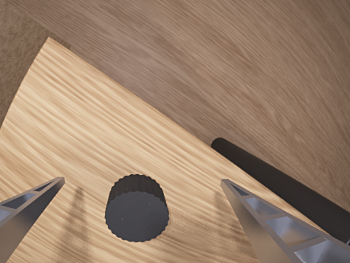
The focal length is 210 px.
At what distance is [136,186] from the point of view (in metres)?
0.140

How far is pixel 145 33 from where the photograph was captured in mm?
829

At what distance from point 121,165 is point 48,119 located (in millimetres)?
69

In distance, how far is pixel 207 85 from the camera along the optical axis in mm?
925

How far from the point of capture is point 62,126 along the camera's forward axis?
144 millimetres

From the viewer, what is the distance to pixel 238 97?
966 mm

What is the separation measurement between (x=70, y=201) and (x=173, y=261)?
0.122 meters

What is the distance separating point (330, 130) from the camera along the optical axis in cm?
114.4

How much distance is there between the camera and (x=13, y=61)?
43.8cm

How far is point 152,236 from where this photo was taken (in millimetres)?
143

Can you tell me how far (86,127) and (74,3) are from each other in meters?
0.915

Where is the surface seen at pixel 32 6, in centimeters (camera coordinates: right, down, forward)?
(-67.6, -60.4, 69.0)

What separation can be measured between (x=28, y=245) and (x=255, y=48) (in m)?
1.104

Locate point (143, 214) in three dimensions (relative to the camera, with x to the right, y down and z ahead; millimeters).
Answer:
(-21, 59, 137)

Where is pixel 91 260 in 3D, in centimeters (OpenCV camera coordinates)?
(-8.3, 13.5, 17.2)

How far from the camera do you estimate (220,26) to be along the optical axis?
0.882m
